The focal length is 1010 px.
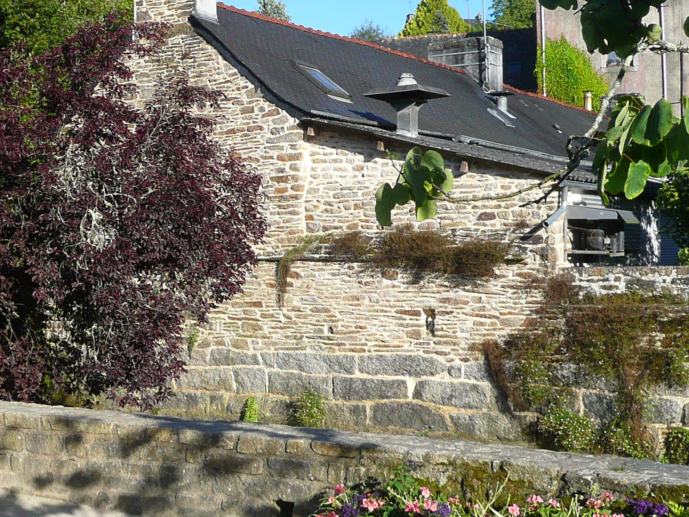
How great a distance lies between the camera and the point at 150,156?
10.0m

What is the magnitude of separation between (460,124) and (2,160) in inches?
326

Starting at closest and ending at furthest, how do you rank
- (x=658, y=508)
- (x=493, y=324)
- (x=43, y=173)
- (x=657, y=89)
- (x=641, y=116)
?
1. (x=641, y=116)
2. (x=658, y=508)
3. (x=43, y=173)
4. (x=493, y=324)
5. (x=657, y=89)

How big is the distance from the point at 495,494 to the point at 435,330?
676 cm

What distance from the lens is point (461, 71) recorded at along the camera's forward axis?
20845 millimetres

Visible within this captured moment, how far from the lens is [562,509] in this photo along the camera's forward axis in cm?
513

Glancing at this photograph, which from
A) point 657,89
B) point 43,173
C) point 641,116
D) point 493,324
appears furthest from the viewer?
point 657,89

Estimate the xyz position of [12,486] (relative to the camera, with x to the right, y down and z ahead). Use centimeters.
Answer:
(-247, 170, 741)

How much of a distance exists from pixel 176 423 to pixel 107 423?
484 millimetres

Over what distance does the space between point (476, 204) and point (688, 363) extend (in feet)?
10.3

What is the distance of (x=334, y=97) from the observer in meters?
14.4

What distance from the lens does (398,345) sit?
12447 mm

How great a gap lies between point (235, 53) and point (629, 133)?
11.5 meters

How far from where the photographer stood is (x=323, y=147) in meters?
13.2

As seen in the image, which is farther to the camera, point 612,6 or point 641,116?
point 612,6

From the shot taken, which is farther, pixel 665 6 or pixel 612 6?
pixel 665 6

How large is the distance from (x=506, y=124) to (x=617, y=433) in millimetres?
8583

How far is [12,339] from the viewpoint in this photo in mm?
10357

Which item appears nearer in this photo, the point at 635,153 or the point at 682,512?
the point at 635,153

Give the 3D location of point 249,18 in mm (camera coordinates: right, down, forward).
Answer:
(-1505, -3776, 15671)

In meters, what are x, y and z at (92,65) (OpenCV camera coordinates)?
(-2.50, -1.92, 9.80)

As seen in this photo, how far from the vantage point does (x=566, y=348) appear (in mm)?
11131

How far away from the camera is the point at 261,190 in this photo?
43.4 feet
